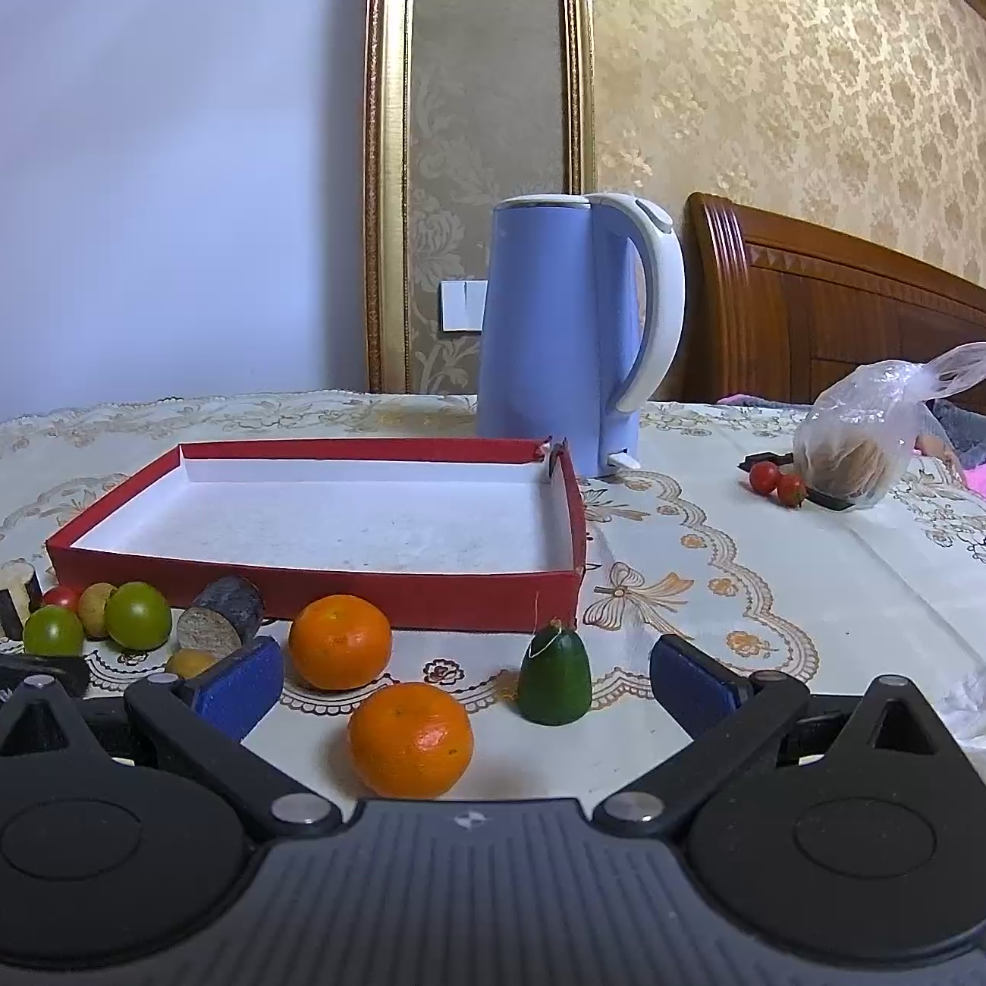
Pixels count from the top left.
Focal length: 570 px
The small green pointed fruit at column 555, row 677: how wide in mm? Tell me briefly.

Looks like 29 millimeters.

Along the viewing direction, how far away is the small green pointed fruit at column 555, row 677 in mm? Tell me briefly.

Looks like 212 millimeters.

